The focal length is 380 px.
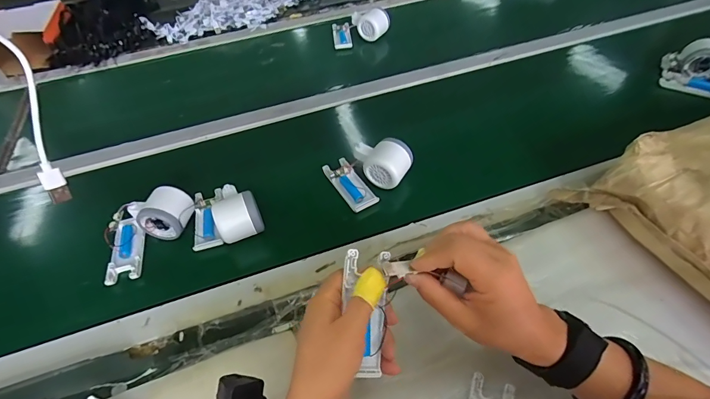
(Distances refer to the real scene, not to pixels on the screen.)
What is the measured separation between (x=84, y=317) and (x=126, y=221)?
24.8cm

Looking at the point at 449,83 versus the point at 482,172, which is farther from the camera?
the point at 482,172

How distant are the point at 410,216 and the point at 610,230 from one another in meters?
0.836

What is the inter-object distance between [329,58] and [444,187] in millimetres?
589

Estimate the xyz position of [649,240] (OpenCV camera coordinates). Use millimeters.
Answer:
(339, 48, 432)

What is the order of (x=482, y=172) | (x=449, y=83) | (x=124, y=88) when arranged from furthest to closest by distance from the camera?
1. (x=482, y=172)
2. (x=449, y=83)
3. (x=124, y=88)

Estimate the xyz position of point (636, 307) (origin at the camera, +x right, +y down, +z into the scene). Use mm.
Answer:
(312, 120, 416)

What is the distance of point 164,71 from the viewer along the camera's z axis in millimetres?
822

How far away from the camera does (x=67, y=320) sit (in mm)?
620

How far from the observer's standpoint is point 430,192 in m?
1.244

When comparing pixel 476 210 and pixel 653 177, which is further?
pixel 476 210

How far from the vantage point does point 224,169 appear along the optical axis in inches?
33.22

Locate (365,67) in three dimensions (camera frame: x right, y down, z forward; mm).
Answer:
(25, -311, 884)

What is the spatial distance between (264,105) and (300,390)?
695 mm

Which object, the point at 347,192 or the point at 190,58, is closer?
the point at 347,192

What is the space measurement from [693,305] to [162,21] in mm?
1150

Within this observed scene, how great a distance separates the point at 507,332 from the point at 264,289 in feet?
0.932

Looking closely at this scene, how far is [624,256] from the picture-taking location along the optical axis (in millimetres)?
449

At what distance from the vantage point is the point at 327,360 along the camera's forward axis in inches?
10.95

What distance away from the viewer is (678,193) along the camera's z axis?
38.5 cm

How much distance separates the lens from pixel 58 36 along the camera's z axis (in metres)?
0.879

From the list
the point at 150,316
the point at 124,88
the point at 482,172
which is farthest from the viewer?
the point at 482,172

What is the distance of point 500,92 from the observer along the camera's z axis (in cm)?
98.8
